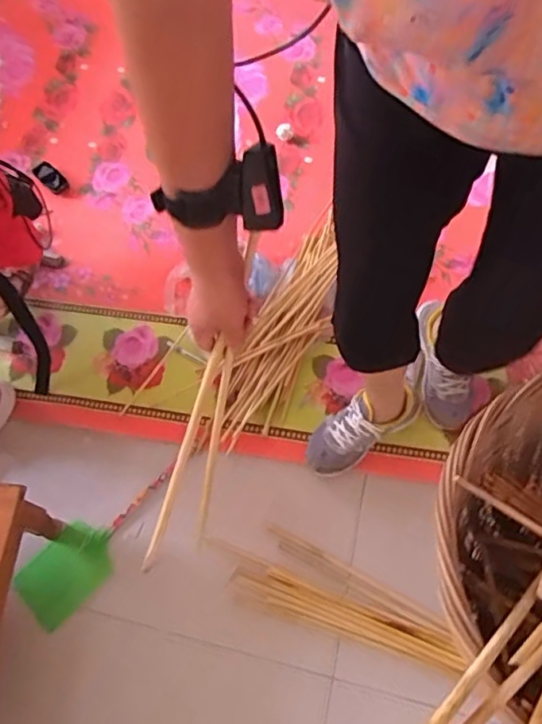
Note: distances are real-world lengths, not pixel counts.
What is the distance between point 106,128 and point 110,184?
0.653ft

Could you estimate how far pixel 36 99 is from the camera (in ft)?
5.038

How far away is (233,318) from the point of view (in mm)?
571

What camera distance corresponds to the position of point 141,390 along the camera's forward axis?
119.7 cm

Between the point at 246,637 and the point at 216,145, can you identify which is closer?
the point at 216,145

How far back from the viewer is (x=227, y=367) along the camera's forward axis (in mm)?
642

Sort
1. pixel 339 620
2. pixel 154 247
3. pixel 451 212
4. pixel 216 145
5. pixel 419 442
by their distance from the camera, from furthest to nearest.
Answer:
pixel 154 247 > pixel 419 442 > pixel 339 620 > pixel 451 212 > pixel 216 145

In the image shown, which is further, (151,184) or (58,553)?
(151,184)

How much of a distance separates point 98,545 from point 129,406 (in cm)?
27.0

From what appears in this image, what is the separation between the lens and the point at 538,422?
2.199ft

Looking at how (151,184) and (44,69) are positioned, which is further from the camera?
(44,69)

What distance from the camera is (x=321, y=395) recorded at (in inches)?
46.78

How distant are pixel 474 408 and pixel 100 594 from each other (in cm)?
80.1

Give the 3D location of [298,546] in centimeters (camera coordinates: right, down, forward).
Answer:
(5.0, 33.7, 108.4)

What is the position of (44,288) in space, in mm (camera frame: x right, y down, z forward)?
(-502, -163, 1274)

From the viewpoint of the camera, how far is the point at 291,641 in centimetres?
104.1

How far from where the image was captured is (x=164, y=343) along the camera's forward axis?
122.9cm

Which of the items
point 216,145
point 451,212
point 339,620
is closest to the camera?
point 216,145

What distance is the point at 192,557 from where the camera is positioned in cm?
106.5

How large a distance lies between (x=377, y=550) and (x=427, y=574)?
93 millimetres

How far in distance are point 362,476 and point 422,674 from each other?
337mm

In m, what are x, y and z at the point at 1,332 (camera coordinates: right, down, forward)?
(-0.580, -0.064, 1.240)

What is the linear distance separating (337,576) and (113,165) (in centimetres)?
106.6
